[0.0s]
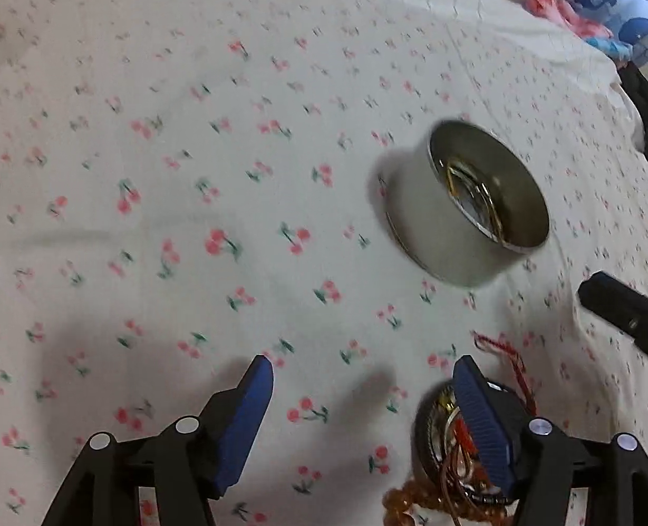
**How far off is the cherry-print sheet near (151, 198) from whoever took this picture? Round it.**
About 15 centimeters

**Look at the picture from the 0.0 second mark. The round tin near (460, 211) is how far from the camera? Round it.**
About 14 centimeters

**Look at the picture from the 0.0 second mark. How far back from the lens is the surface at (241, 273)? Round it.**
About 15 centimeters

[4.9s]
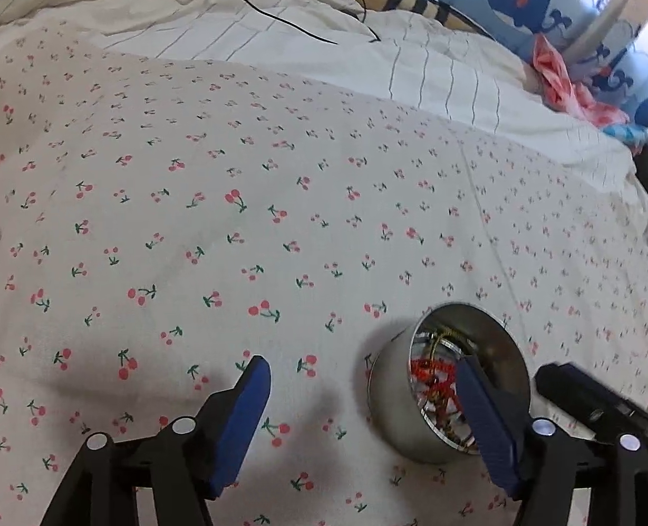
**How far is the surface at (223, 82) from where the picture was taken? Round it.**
About 33 centimeters

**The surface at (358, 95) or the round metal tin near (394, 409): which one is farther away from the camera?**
The surface at (358, 95)

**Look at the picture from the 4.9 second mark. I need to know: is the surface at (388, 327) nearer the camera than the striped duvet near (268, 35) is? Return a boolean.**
True

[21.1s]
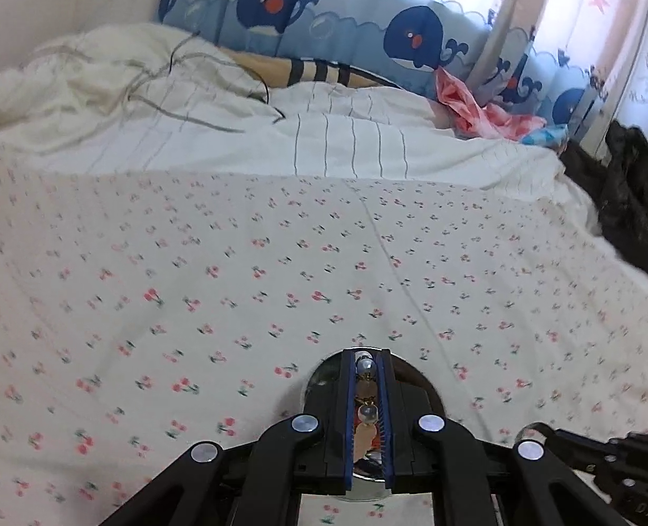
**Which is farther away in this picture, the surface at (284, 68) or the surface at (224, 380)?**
The surface at (284, 68)

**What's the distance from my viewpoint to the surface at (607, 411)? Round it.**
About 23 centimeters

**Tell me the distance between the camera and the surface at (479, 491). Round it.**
About 5 centimeters

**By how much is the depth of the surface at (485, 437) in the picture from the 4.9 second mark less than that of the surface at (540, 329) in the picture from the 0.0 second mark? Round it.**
11 centimeters

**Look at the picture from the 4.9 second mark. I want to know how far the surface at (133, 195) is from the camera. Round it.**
About 20 centimeters

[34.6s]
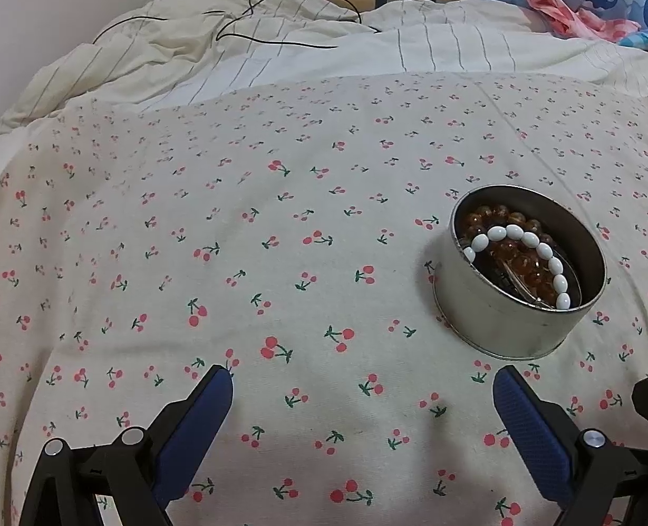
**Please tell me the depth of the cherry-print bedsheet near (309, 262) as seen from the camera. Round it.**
About 20 centimeters

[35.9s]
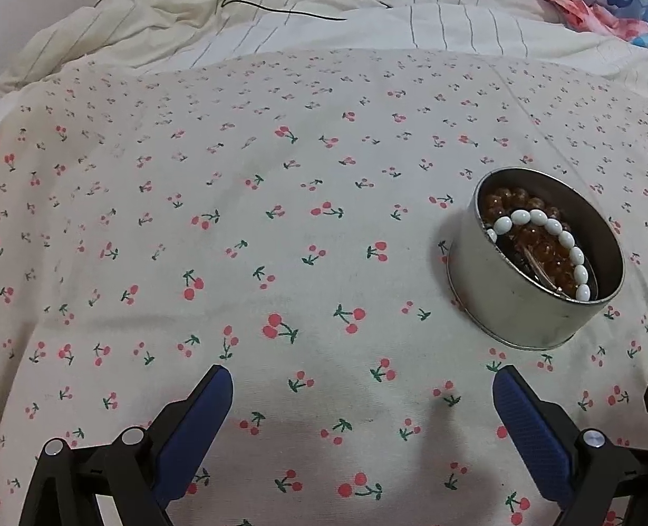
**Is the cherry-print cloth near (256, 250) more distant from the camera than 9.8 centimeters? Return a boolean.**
True

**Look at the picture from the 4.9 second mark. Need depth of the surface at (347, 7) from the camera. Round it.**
About 60 centimeters

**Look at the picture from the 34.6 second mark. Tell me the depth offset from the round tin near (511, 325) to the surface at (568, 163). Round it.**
About 11 centimeters

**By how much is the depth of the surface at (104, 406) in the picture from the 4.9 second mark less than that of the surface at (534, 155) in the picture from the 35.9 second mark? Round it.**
9 centimeters

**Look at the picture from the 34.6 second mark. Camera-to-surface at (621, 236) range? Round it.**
About 18 centimeters

